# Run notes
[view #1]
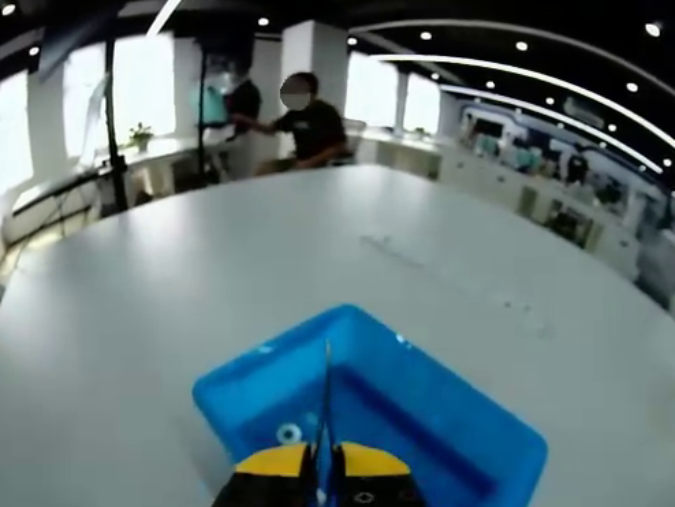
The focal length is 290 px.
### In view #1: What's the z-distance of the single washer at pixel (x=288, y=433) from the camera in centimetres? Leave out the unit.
15.7

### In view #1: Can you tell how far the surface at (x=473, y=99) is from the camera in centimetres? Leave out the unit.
476.6

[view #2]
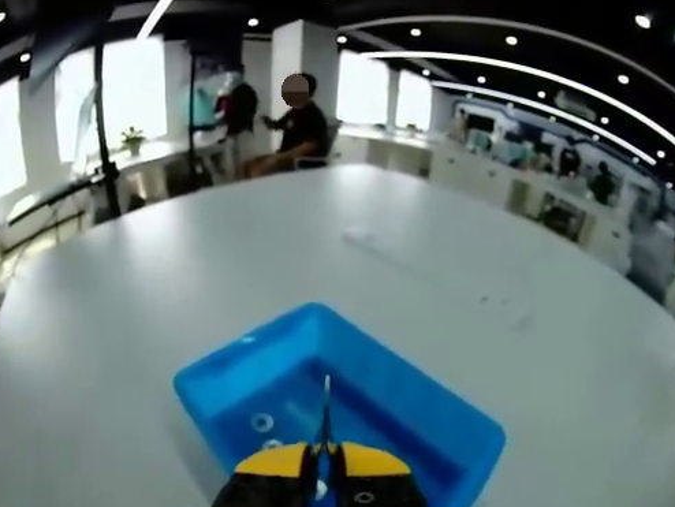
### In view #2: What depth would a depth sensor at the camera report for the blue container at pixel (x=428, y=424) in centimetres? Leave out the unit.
16.0

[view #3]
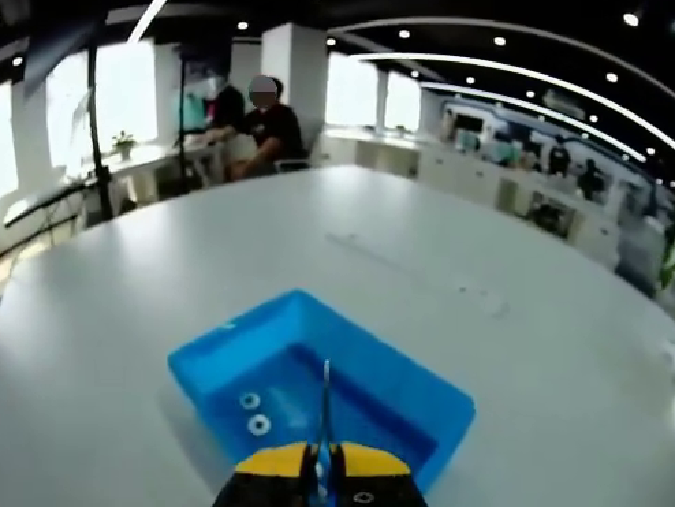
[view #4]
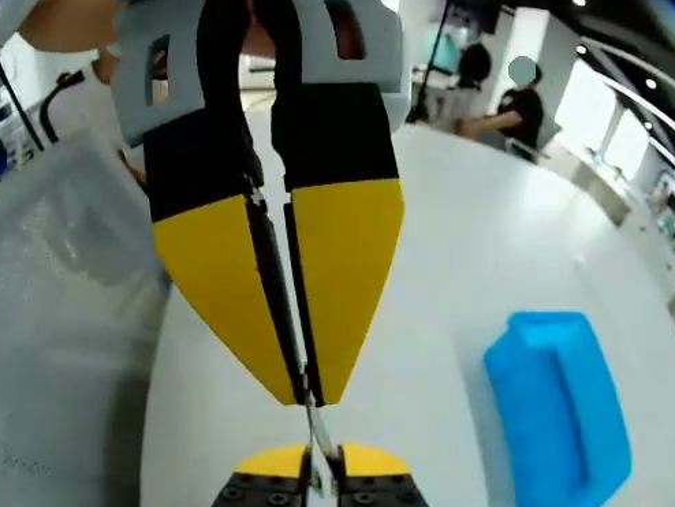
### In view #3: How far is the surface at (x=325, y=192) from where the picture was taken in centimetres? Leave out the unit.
73.2

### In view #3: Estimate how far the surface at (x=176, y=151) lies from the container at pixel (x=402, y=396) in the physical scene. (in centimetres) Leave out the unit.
229.9

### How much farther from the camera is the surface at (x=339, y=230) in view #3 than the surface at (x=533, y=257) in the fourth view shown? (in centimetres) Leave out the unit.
16.2

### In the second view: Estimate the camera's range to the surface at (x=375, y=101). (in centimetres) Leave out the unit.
460.6

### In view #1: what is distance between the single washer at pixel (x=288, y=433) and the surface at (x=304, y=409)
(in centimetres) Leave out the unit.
2.2

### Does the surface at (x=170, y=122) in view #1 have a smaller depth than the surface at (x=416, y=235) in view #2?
No

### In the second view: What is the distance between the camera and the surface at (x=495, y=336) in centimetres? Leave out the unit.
27.6

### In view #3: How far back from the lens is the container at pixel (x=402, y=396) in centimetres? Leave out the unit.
18.2

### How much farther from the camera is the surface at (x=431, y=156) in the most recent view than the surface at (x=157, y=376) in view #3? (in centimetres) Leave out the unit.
32.5

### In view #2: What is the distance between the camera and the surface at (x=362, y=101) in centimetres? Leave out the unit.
445.9

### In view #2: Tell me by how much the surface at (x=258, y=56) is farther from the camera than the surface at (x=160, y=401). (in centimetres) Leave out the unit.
309.3

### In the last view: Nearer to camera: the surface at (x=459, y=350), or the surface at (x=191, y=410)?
surface at (x=191, y=410)

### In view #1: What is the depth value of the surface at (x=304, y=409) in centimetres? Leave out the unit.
17.6

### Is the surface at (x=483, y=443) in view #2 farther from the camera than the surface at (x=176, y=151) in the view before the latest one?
No

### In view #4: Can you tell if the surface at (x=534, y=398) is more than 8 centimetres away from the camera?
Yes

